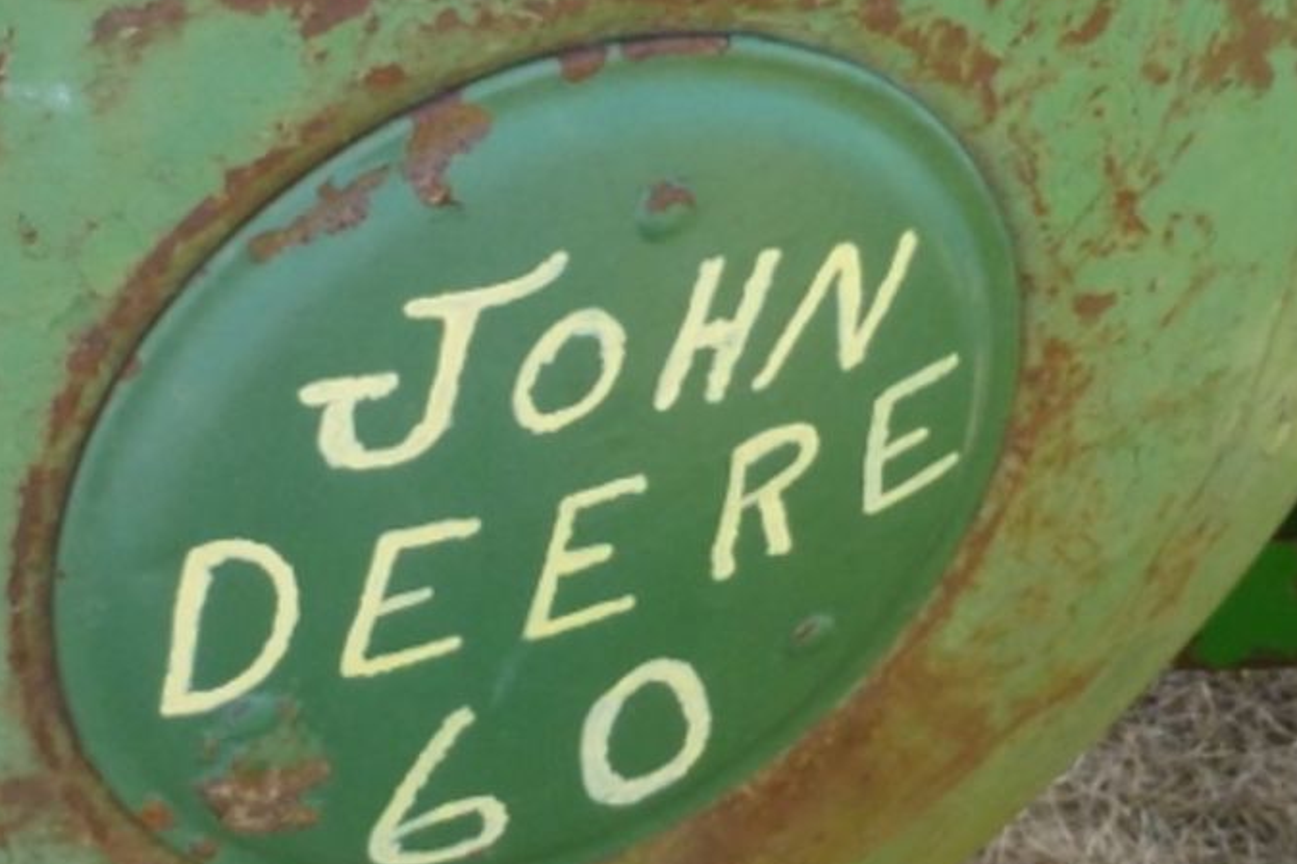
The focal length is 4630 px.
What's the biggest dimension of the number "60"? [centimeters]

7.4 centimeters

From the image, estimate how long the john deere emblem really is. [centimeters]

20.4 centimeters

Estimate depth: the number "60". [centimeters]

94.3 centimeters

